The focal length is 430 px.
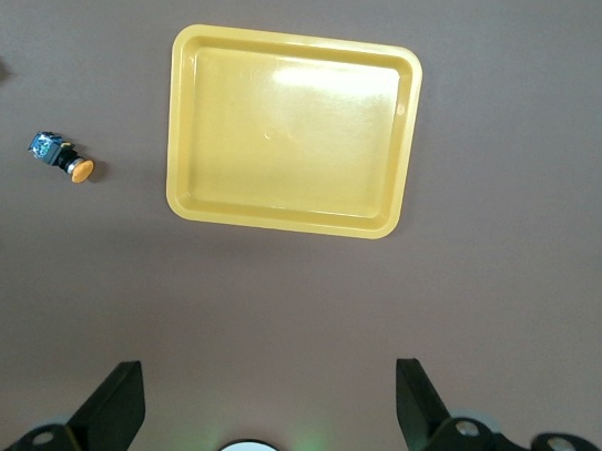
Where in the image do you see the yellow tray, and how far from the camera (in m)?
[296, 41], 0.558 m

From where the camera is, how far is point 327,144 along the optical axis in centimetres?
61.2

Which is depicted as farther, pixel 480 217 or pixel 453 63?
pixel 480 217

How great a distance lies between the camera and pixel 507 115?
599 millimetres

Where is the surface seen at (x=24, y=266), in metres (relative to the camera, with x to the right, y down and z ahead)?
(-0.432, 0.064, 0.666)

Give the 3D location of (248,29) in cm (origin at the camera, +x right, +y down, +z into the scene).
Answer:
(-7.1, -26.8, 57.4)

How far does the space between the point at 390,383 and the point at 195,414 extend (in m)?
0.331

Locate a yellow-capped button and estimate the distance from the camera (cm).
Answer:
(61,157), 59.3 cm

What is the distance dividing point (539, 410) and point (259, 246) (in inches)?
21.25

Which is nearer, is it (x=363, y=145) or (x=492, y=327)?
(x=363, y=145)

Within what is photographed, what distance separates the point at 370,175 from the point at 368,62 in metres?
0.157

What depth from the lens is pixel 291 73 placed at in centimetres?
58.8

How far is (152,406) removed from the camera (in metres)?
0.727

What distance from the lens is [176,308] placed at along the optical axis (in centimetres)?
68.0

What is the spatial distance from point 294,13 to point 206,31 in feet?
0.393

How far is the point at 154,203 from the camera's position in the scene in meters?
0.637

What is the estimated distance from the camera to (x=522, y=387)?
27.93 inches

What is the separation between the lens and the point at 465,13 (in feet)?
1.854

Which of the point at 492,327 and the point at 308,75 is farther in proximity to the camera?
the point at 492,327
